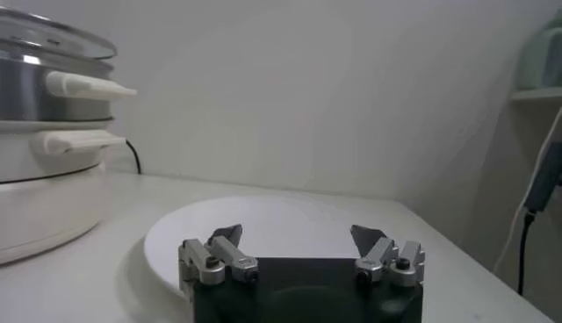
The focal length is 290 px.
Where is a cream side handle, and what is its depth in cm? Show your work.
Pixel: (88, 85)
Endpoints: (89, 99), (92, 77)
Size in pixels = sqrt((92 - 89)**2 + (99 - 77)**2) = 22 px
Real size ~ 2.3 cm
Distance from the camera = focal length * real size / size in pixels = 290 * 2.3 / 22 = 30.3 cm
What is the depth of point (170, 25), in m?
0.634
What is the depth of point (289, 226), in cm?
45.3
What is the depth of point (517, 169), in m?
0.724
